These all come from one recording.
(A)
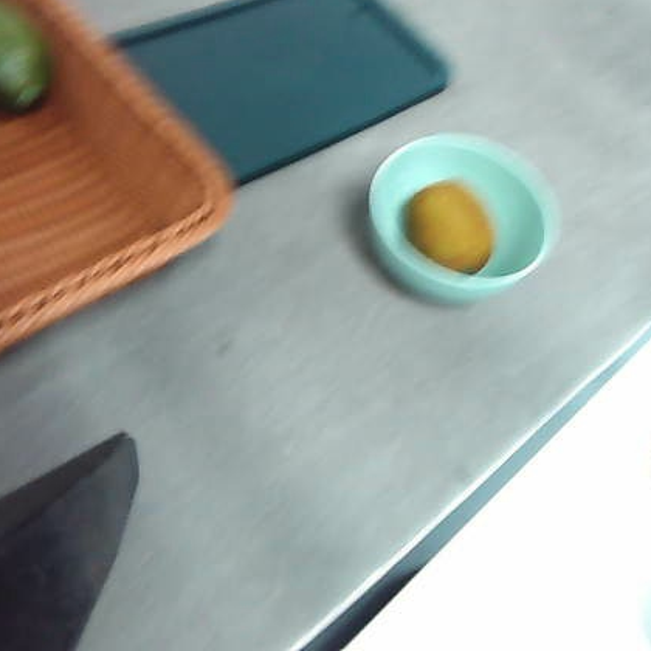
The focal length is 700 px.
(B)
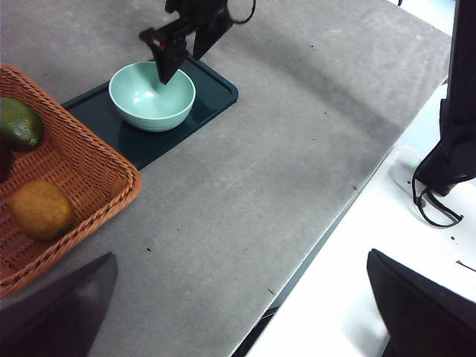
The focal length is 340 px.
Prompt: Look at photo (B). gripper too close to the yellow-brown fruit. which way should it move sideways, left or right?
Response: right

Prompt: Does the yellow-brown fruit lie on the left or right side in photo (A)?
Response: right

